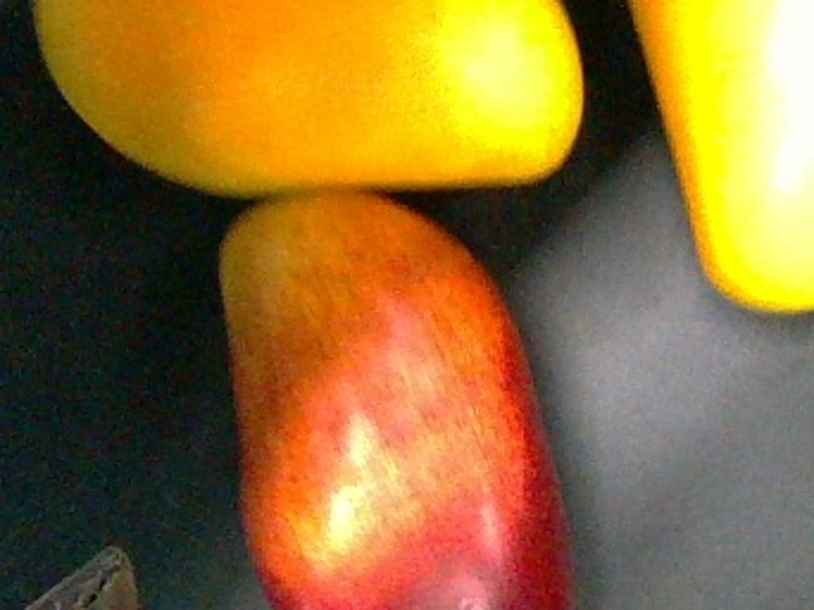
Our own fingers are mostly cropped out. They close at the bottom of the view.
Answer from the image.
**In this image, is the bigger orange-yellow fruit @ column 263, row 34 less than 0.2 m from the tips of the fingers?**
Yep.

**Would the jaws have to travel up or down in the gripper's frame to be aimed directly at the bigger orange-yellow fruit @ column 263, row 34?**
Up.

